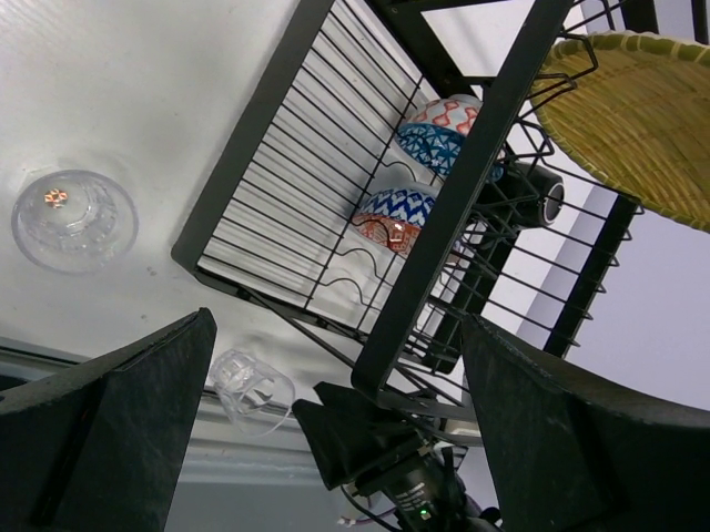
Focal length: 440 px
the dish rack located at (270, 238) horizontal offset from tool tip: Left: 3 in.
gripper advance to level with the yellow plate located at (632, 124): 6 in.
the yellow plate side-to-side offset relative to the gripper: Right: 7 in.
